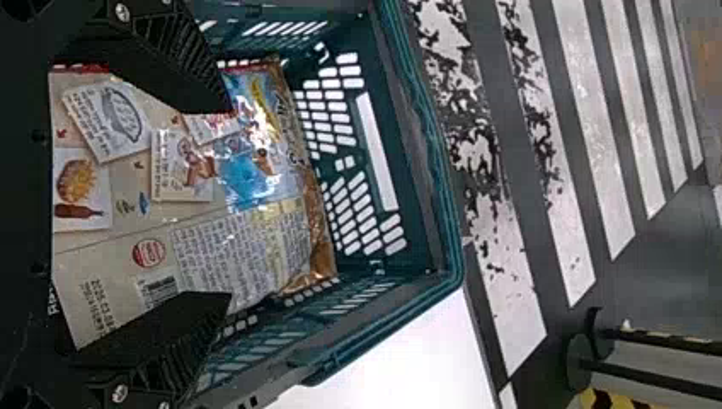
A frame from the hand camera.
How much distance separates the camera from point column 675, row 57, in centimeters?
The distance between the lens and point column 675, row 57 is 430.3 centimeters.

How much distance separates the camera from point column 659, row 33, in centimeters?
The distance between the lens and point column 659, row 33 is 400.0 centimeters.

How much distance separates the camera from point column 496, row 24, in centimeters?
The distance between the lens and point column 496, row 24 is 200.5 centimeters.

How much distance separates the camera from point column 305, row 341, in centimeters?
The distance between the lens and point column 305, row 341 is 18.7 centimeters.

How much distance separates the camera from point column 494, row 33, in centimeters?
The distance between the lens and point column 494, row 33 is 198.8 centimeters.

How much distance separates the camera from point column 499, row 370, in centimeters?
The distance between the lens and point column 499, row 370 is 173.1 centimeters.

